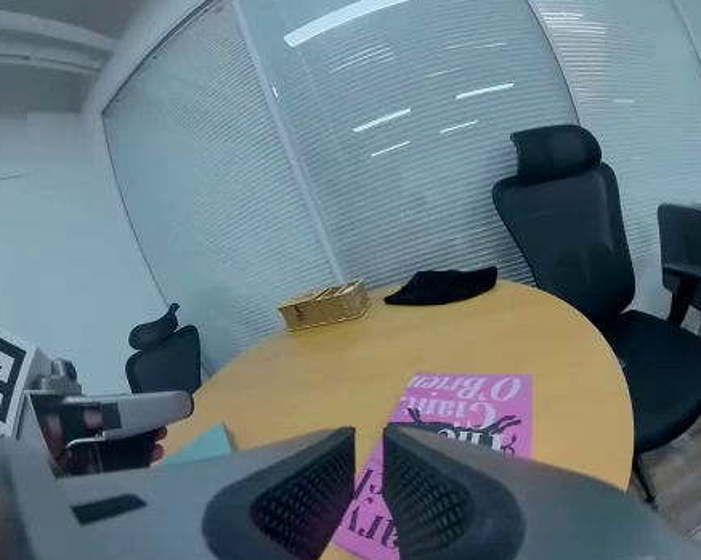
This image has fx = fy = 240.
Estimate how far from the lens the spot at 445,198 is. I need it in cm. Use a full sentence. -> Relative to the camera, the spot at 445,198 sits at a depth of 80.6 centimetres.
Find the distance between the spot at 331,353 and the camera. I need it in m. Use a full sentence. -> The spot at 331,353 lies at roughly 0.560 metres from the camera.
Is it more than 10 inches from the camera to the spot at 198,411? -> Yep
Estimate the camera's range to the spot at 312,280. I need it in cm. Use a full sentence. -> The distance from the camera to the spot at 312,280 is 101.2 centimetres.
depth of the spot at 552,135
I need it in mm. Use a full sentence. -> The spot at 552,135 lies at roughly 565 millimetres from the camera.
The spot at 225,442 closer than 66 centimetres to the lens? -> Yep
